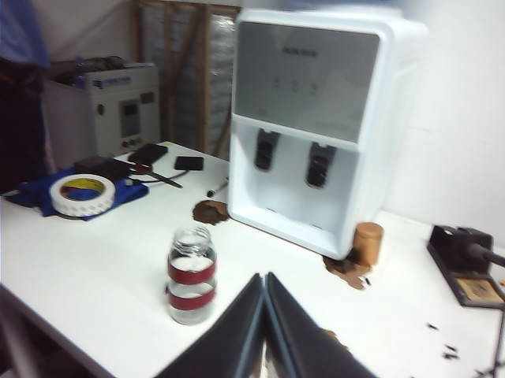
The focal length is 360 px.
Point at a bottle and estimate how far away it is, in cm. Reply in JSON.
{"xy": [192, 256], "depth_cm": 44.3}
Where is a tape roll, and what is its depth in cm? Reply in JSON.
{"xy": [65, 205], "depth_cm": 67.8}
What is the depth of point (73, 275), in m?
0.56
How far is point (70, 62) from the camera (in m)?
2.07
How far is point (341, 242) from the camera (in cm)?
62.8
